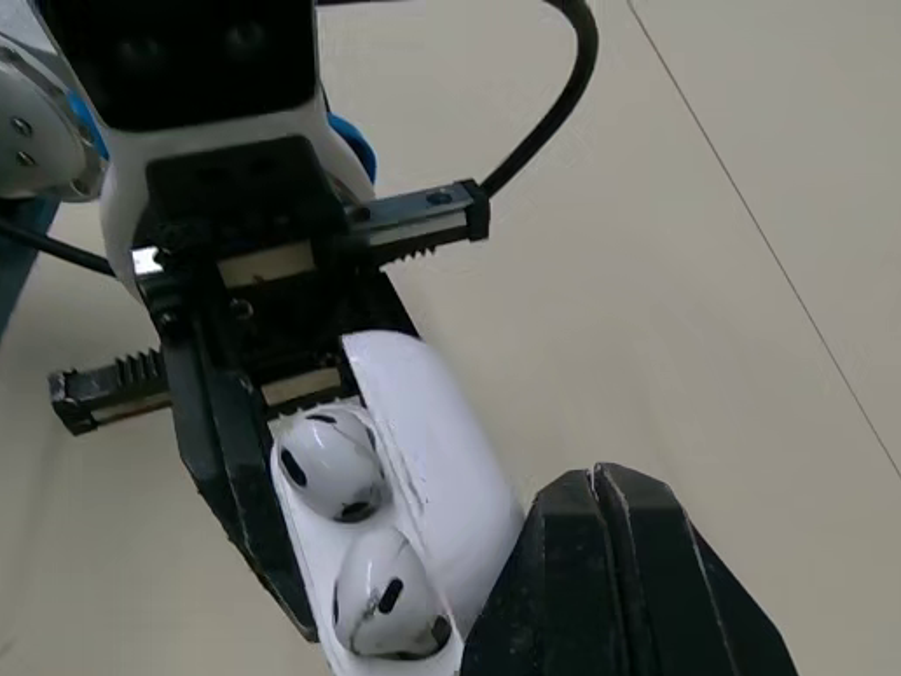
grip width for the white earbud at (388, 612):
1.3 centimetres
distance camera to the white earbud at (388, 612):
8.3 centimetres
